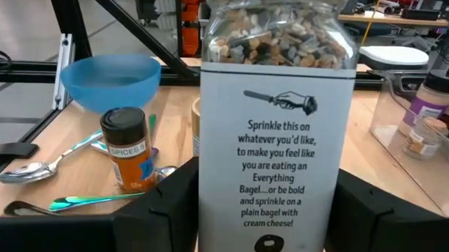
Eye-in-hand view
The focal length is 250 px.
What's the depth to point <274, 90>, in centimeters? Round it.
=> ~6cm.
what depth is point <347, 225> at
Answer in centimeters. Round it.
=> ~7cm.
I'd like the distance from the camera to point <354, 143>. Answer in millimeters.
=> ~401mm.
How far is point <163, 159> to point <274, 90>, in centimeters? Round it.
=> ~31cm.
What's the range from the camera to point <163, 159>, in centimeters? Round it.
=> ~35cm.
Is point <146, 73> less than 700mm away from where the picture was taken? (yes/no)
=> Yes.
